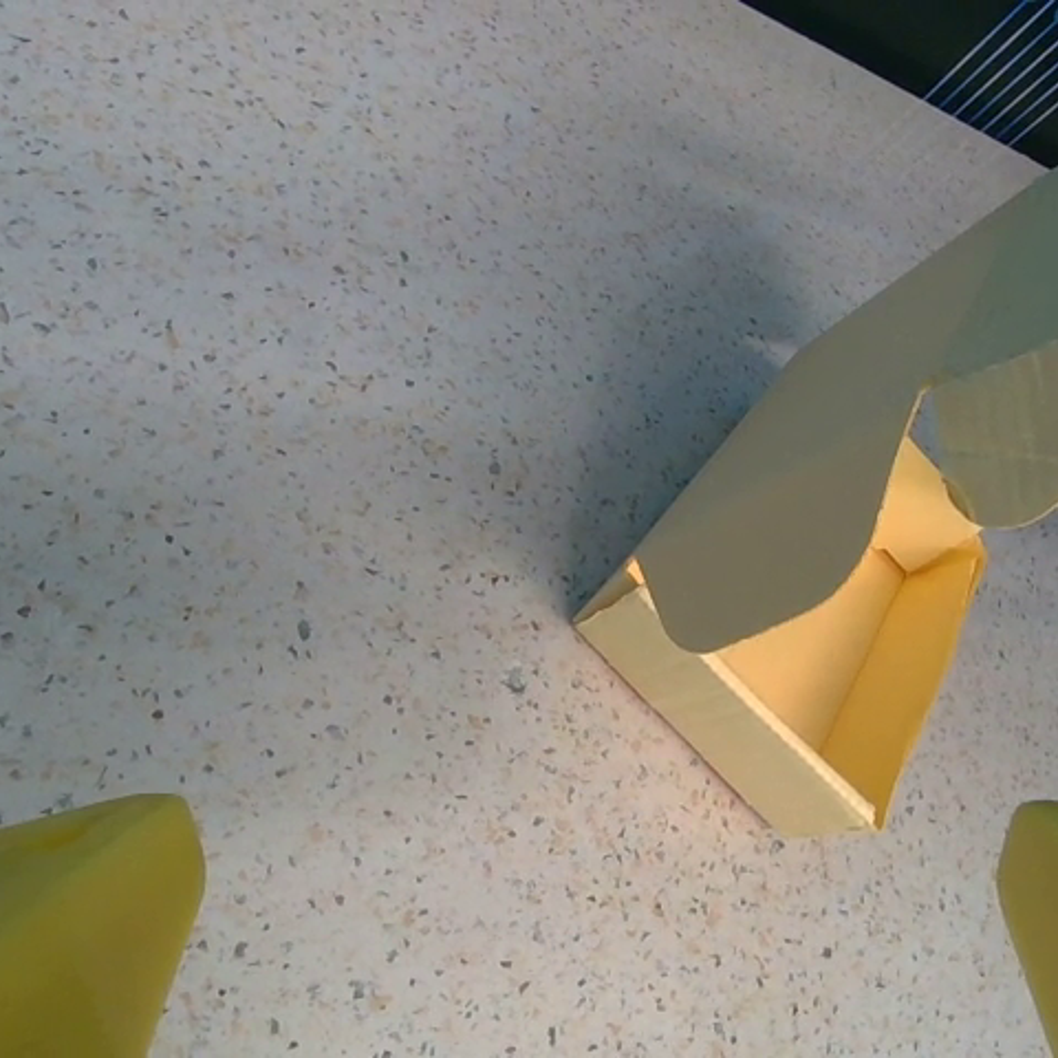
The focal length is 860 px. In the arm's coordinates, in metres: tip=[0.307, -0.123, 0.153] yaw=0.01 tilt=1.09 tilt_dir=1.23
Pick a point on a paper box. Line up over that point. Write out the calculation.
Paper box: at (785, 616)
Going straight down, the gripper lands at: (270, 924)
Error right in the picture ≈ 0.076 m
Error up in the picture ≈ 0.059 m
Picture right, in the arm's axes = (cos(yaw), sin(yaw)) = (cos(0.01), sin(0.01)) = (1.000, 0.010)
Picture up, in the arm's axes = (-sin(yaw), cos(yaw)) = (-0.010, 1.000)
Move = error right · picture right + error up · picture up = 0.076 · (1.000, 0.010) + 0.059 · (-0.010, 1.000) = (0.075, 0.060) m
New position = tip + move = (0.307, -0.123) + (0.075, 0.060) = (0.382, -0.063) m
Length of the move = √(0.075² + 0.060²) = 0.096 m
Lined up before the move (within 0.02 m)? 0.096 ≥ 0.02, so no
